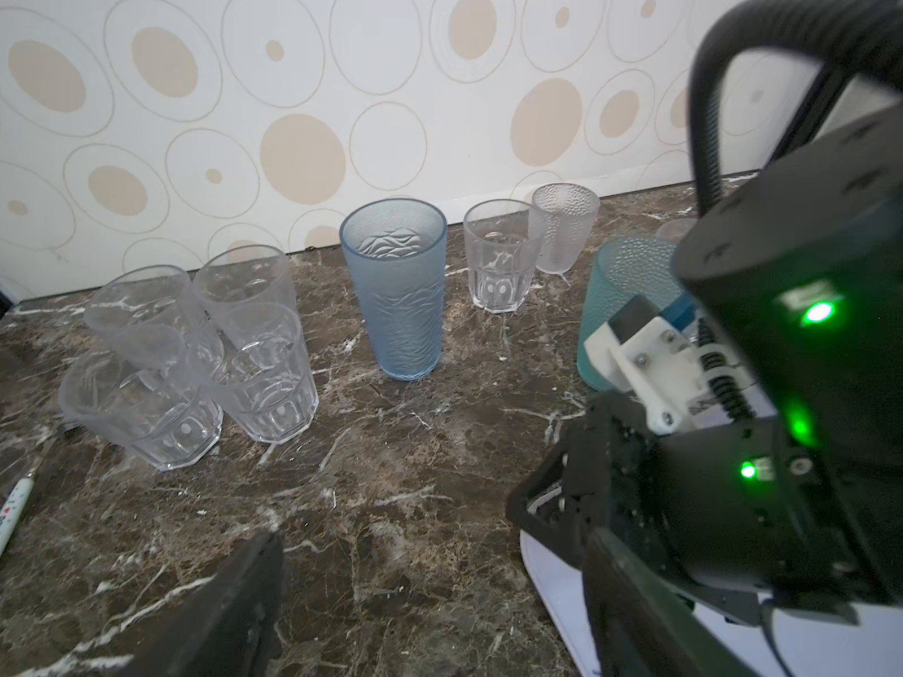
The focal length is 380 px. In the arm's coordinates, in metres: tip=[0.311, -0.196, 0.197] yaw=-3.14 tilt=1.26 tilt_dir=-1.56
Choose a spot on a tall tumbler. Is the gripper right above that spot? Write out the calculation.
Tall tumbler: at (396, 294)
Going straight down, the gripper lands at: (432, 671)
Offset right in the picture ~ -0.024 m
Offset up in the picture ~ 0.196 m
Picture right, in the arm's axes = (cos(yaw), sin(yaw)) = (cos(-3.14), sin(-3.14)) = (-1.000, -0.002)
Picture up, in the arm's axes = (-sin(yaw), cos(yaw)) = (0.002, -1.000)
Move = offset right * picture right + offset up * picture up = -0.024 * (-1.000, -0.002) + 0.196 * (0.002, -1.000) = (0.024, -0.196) m
New position = tip + move = (0.311, -0.196) + (0.024, -0.196) = (0.335, -0.392) m
Distance to move = sqrt(0.024**2 + (-0.196)**2) = 0.197 m
Lined up (within 0.02 m)? 0.197 >= 0.02, so no
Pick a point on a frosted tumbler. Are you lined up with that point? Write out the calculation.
Frosted tumbler: at (564, 229)
Going straight down, the gripper lands at: (432, 671)
Offset right in the picture ~ 0.150 m
Offset up in the picture ~ 0.343 m
Picture right, in the arm's axes = (cos(yaw), sin(yaw)) = (cos(-3.14), sin(-3.14)) = (-1.000, -0.002)
Picture up, in the arm's axes = (-sin(yaw), cos(yaw)) = (0.002, -1.000)
Move = offset right * picture right + offset up * picture up = 0.150 * (-1.000, -0.002) + 0.343 * (0.002, -1.000) = (-0.149, -0.343) m
New position = tip + move = (0.311, -0.196) + (-0.149, -0.343) = (0.162, -0.539) m
Distance to move = sqrt((-0.149)**2 + (-0.343)**2) = 0.374 m
Lined up (within 0.02 m)? 0.374 >= 0.02, so no
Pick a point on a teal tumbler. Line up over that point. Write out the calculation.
Teal tumbler: at (625, 269)
Going straight down, the gripper lands at: (432, 671)
Offset right in the picture ~ 0.151 m
Offset up in the picture ~ 0.210 m
Picture right, in the arm's axes = (cos(yaw), sin(yaw)) = (cos(-3.14), sin(-3.14)) = (-1.000, -0.002)
Picture up, in the arm's axes = (-sin(yaw), cos(yaw)) = (0.002, -1.000)
Move = offset right * picture right + offset up * picture up = 0.151 * (-1.000, -0.002) + 0.210 * (0.002, -1.000) = (-0.151, -0.210) m
New position = tip + move = (0.311, -0.196) + (-0.151, -0.210) = (0.160, -0.406) m
Distance to move = sqrt((-0.151)**2 + (-0.210)**2) = 0.259 m
Lined up already (within 0.02 m)? 0.259 >= 0.02, so no
